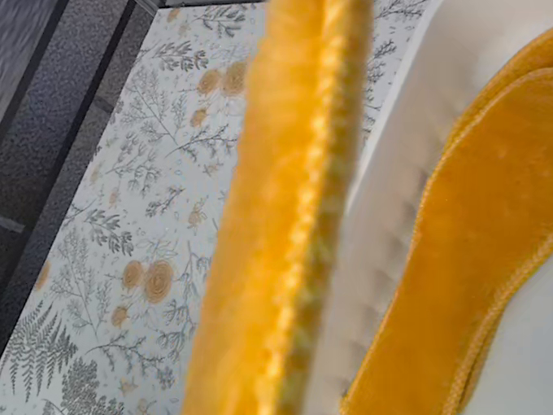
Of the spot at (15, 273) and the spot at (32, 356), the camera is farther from the spot at (15, 273).
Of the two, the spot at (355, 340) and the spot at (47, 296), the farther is the spot at (47, 296).
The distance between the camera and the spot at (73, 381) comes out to 0.521 meters.
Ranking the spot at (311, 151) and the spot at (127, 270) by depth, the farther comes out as the spot at (127, 270).
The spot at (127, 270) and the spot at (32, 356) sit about 0.159 meters from each other.
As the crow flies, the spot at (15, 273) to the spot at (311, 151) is 0.686 meters.
